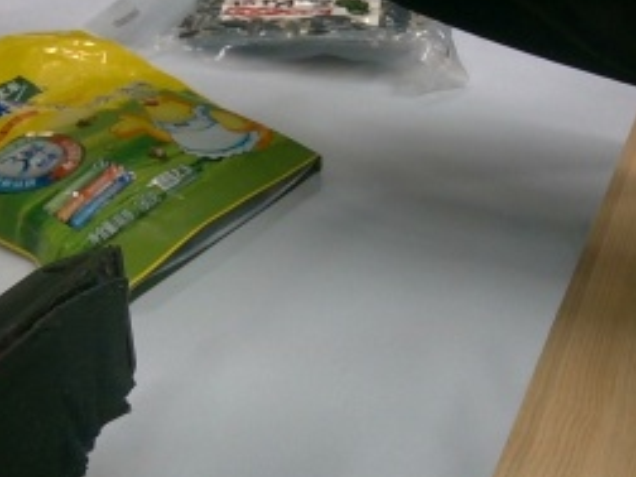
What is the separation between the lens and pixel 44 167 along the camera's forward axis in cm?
22.5

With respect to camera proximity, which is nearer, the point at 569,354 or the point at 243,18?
the point at 569,354

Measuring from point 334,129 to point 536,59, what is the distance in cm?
24.1

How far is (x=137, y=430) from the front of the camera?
161 millimetres

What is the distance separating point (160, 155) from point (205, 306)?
7.5 cm

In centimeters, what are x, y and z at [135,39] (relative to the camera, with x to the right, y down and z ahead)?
(-12.5, -13.7, 38.5)

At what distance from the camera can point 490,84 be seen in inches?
15.91

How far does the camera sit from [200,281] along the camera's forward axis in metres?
0.21

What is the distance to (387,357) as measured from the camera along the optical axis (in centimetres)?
19.2

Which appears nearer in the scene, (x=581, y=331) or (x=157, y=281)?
(x=157, y=281)

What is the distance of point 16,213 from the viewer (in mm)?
210

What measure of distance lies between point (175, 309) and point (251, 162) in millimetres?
80

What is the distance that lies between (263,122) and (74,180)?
129 mm

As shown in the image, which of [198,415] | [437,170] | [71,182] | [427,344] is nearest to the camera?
[198,415]

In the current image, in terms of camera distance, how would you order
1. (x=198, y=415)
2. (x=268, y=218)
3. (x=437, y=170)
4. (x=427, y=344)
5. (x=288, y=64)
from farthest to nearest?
(x=288, y=64)
(x=437, y=170)
(x=268, y=218)
(x=427, y=344)
(x=198, y=415)

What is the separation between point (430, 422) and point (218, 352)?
0.07 meters

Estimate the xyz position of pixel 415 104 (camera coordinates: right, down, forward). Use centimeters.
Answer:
(6.5, -8.9, 36.4)

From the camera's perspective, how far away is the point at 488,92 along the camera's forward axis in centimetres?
39.5

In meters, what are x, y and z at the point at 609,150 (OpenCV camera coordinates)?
(0.185, -0.056, 0.339)

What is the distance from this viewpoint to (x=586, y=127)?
363 millimetres

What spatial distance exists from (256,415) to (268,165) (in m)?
0.12

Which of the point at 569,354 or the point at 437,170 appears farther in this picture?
the point at 437,170

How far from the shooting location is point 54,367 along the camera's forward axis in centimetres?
6.9
